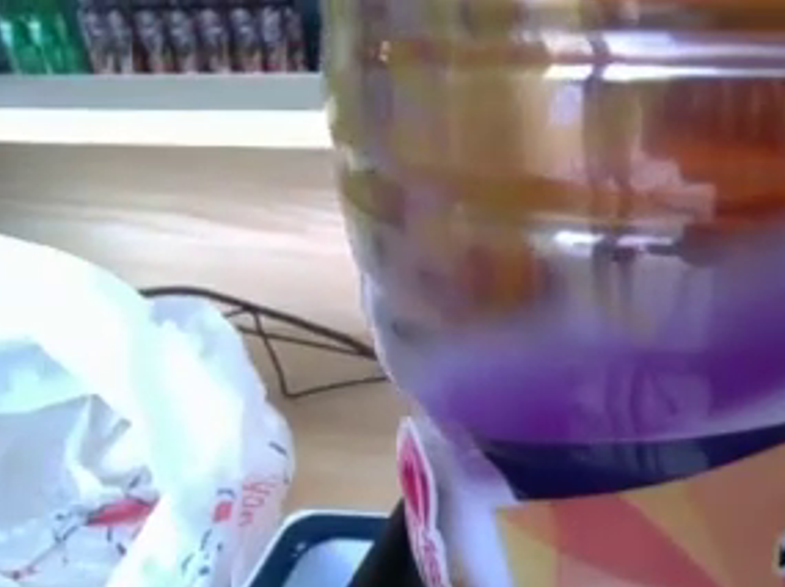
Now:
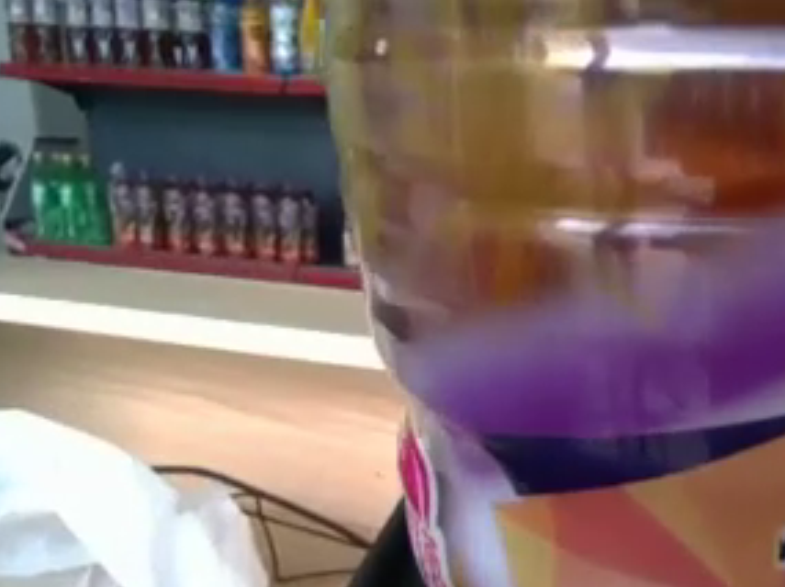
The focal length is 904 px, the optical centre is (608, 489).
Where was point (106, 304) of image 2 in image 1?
[53, 110]
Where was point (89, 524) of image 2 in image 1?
[75, 354]
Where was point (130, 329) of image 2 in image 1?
[84, 135]
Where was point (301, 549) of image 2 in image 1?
[309, 364]
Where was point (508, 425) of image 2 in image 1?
on the gripper
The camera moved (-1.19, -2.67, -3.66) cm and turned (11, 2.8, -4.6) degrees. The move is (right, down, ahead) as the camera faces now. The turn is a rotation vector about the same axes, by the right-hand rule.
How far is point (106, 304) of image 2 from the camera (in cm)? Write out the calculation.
Same point in image 1: (53, 110)
Lens distortion: small
Without the rotation = (53, 110) rotated by (-11, -2.8, 4.6) degrees = (53, 250)
Shift in y = 250 − 304 = -54 px
Pixels from centre = 250 − 489 = -239 px
Depth = (focal length × move down − pixels from centre × move ahead) / shift = (904 × (-2.67) − (-239) × (-3.66)) / (-54) = (-2413.68 − 874.74) / (-54) = -3288.42 / (-54) = 60.9 cm
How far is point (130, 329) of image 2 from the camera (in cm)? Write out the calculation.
Same point in image 1: (84, 135)
Lens distortion: small
Without the rotation = (84, 135) rotated by (-11, -2.8, 4.6) degrees = (79, 276)
Shift in y = 276 − 329 = -53 px
Pixels from centre = 276 − 489 = -213 px
Depth = (focal length × move down − pixels from centre × move ahead) / shift = (904 × (-2.67) − (-213) × (-3.66)) / (-53) = (-2413.68 − 779.58) / (-53) = -3193.26 / (-53) = 60.3 cm
